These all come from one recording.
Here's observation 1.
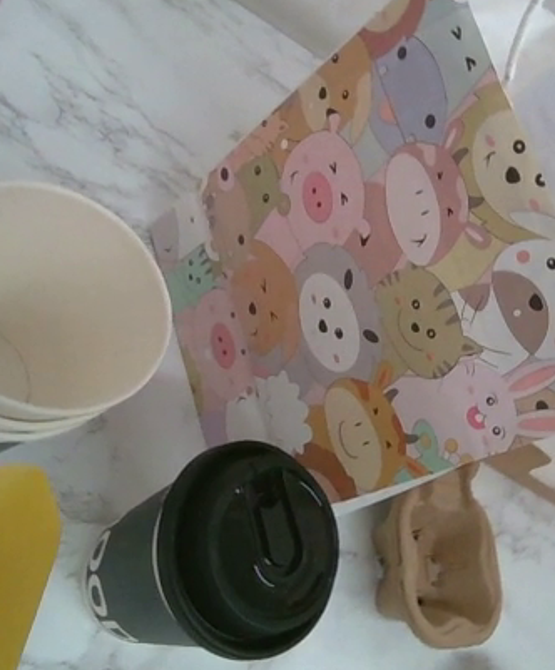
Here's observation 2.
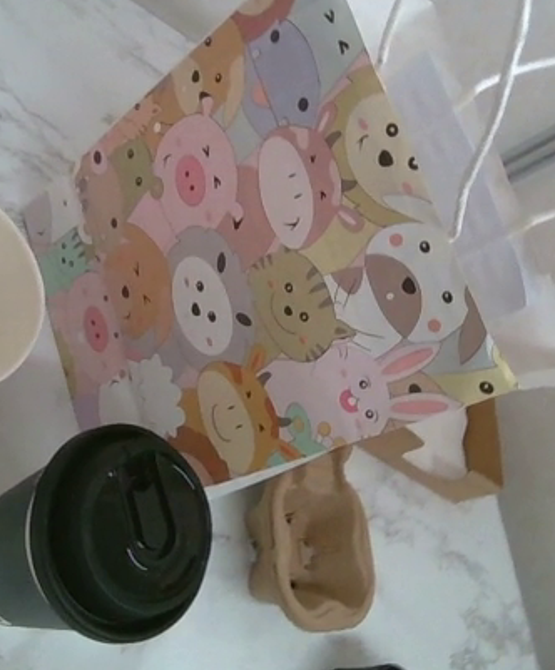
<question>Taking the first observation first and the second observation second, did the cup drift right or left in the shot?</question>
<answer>left</answer>
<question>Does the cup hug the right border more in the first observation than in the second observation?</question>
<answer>yes</answer>
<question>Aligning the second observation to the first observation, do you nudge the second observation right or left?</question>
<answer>right</answer>
